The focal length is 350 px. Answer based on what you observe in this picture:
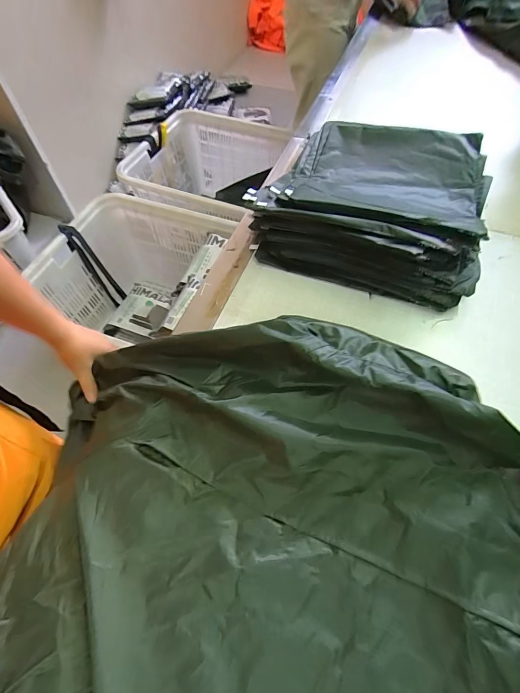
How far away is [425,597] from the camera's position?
0.987ft

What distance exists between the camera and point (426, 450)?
1.172 feet

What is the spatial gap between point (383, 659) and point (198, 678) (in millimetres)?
150

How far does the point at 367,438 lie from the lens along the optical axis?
0.360 meters

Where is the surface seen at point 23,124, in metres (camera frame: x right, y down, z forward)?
(-0.942, -0.884, 1.376)

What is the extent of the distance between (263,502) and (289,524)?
0.102 feet

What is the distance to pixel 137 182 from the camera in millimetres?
1318

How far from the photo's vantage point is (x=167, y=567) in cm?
32.1

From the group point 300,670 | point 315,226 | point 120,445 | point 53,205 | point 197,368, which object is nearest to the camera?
point 300,670

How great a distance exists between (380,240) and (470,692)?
17.77 inches

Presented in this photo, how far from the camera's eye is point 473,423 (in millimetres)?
337

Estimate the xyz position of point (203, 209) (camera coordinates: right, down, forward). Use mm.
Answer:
(-208, -507, 1280)

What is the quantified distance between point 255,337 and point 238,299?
0.432ft

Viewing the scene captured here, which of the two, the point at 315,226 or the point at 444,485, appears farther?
the point at 315,226

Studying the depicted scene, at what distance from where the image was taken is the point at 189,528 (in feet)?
1.107

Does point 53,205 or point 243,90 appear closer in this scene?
point 53,205

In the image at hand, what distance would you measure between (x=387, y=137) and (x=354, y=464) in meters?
0.603

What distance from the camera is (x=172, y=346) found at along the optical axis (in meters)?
0.419

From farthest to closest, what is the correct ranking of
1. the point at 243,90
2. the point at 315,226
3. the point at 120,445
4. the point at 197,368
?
the point at 243,90, the point at 315,226, the point at 197,368, the point at 120,445

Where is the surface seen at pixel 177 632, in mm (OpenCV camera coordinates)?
(-70, 243, 294)

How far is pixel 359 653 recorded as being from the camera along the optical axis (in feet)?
0.934

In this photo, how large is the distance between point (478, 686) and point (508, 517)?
0.138 m

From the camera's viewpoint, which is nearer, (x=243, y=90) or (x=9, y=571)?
(x=9, y=571)
